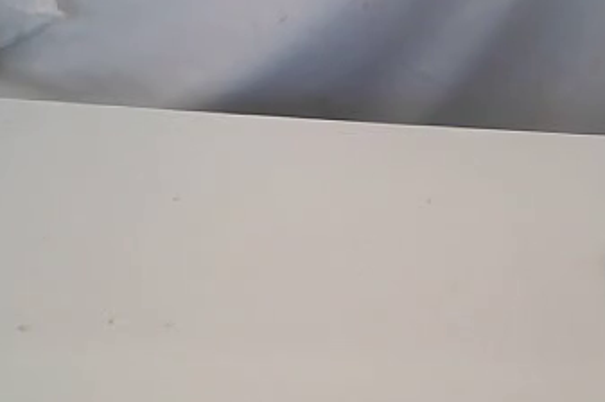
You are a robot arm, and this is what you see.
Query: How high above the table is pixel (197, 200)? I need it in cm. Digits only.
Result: 0.0
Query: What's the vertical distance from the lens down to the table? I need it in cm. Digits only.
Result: 26.7
